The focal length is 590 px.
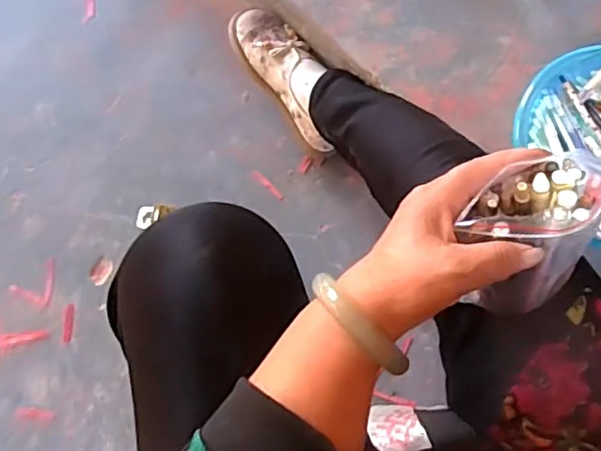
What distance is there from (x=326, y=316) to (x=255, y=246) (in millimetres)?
118

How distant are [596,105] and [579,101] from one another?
23 mm

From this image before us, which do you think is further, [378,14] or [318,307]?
[378,14]

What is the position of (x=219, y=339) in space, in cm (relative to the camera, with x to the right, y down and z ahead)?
(-5.0, 7.3, 41.5)

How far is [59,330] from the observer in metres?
0.905

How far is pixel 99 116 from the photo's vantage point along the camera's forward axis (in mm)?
926

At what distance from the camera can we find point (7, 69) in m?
0.967

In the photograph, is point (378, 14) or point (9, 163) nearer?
point (378, 14)

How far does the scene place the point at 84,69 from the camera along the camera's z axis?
37.04 inches

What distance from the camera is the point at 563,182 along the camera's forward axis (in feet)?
1.044

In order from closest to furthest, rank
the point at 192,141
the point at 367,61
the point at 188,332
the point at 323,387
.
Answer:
the point at 323,387 → the point at 188,332 → the point at 367,61 → the point at 192,141

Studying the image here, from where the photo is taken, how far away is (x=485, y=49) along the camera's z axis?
2.262ft

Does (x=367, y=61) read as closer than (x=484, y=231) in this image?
No

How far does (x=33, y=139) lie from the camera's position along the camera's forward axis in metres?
0.937

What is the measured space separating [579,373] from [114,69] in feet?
2.593

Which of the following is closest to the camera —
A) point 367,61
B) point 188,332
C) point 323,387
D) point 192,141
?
point 323,387

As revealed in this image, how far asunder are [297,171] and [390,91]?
9.32 inches

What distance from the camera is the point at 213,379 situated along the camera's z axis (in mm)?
409

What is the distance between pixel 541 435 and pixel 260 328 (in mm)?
199

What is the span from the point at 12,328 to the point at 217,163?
34.7 centimetres

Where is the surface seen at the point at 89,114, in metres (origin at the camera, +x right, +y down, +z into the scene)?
(-0.306, -0.170, 0.927)

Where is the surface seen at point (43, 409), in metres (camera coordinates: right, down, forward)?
(-0.324, 0.233, 0.875)

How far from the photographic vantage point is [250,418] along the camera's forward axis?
13.04 inches
